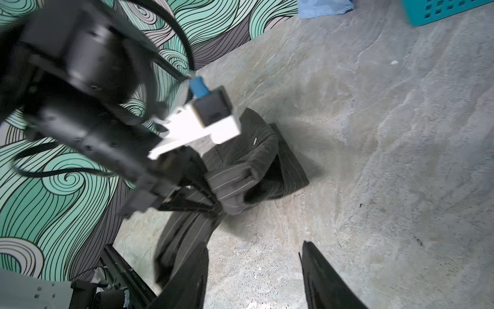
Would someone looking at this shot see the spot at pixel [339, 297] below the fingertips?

Yes.

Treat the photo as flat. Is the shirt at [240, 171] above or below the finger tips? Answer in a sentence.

The shirt at [240, 171] appears above the finger tips in the photo.

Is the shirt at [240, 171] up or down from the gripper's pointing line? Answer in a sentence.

To aim directly at the shirt at [240, 171], the end effector must shift, in its own frame, down.

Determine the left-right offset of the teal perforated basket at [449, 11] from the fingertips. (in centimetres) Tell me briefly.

For the teal perforated basket at [449, 11]: 27.2 centimeters right.

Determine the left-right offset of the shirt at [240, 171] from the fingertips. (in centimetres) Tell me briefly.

For the shirt at [240, 171]: 1.1 centimeters left.

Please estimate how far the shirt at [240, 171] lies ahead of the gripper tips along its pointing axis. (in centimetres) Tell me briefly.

Roughly 10.6 centimeters ahead of the tips.

